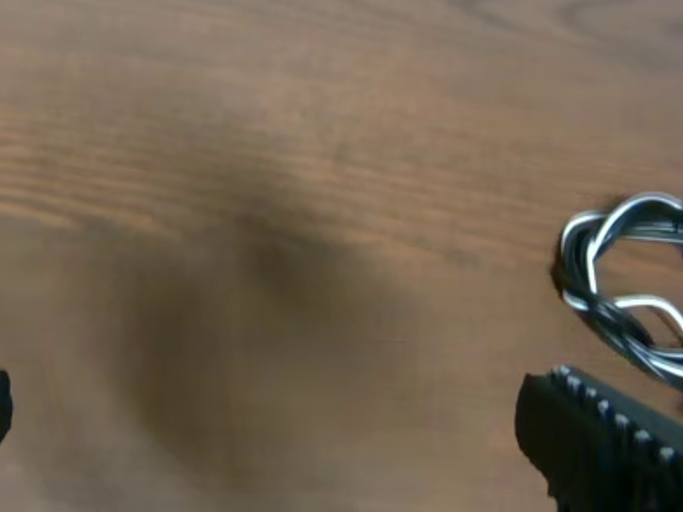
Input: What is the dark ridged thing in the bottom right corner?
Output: Probably a gripper finger
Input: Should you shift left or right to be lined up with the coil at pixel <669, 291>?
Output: right
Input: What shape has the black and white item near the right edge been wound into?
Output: A loop
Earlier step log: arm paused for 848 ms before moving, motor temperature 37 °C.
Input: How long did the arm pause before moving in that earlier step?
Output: The arm paused for 848 ms.
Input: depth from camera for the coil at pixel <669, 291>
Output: around 35.3 cm
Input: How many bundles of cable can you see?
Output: One
